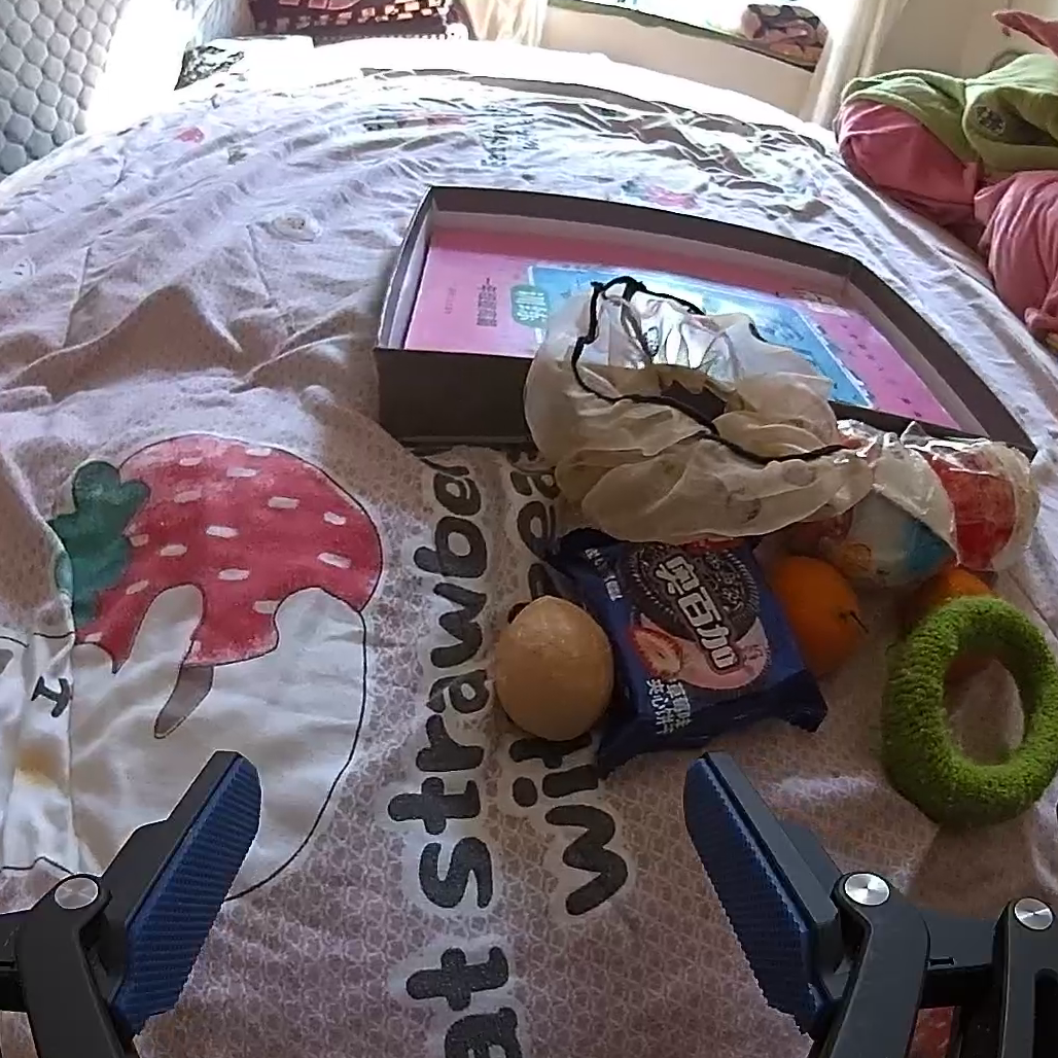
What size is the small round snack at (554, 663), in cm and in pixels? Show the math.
Actual size ~ 3.5 cm
Endpoints: (554, 596), (554, 740)
Size in pixels = 740 - 596 = 144 px
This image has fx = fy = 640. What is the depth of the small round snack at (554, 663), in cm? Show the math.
Depth = focal length * actual size / size in pixels = 640 * 3.5 / 144 = 15.6 cm
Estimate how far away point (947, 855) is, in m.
0.14
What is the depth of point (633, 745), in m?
0.15
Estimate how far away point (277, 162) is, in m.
0.41
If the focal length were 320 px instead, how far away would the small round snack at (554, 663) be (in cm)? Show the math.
Depth = focal length * actual size / size in pixels = 320 * 3.5 / 144 = 7.8 cm
